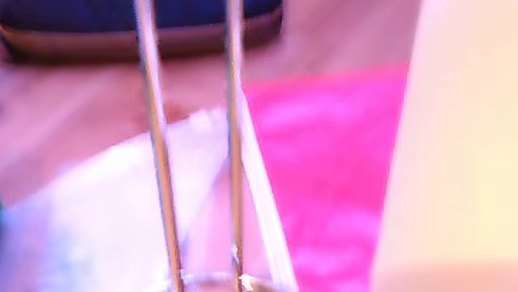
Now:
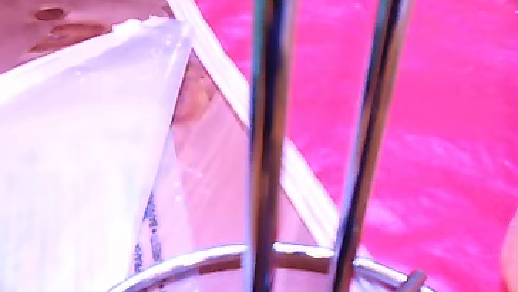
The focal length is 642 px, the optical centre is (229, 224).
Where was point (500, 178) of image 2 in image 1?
hidden
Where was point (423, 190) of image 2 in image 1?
[349, 249]
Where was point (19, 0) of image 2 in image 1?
[131, 82]
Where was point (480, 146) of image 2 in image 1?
hidden
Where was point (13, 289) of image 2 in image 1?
[99, 281]
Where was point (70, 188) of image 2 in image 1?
[139, 224]
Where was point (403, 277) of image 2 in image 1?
out of view
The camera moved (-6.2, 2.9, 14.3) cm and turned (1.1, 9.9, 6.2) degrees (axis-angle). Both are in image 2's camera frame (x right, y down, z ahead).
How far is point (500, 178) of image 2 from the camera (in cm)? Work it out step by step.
Same point in image 1: hidden, so can't triangulate
Estimated depth: about 23.0 cm
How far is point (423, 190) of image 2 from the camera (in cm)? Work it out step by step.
Same point in image 1: (349, 249)
Lens distortion: small
Without the rotation = (349, 249) rotated by (-1.1, -9.9, -6.2) degrees = (240, 254)
Shift in x = 240 - 423 = -183 px
Pixels from centre = 240 - 229 = 11 px
Depth = (focal length * move right - pixels from centre * move ahead) / shift = (642 * (-6.2) - 11 * 14.3) / (-183) = (-3980.4 - 157.3) / (-183) = -4137.7 / (-183) = 22.6 cm
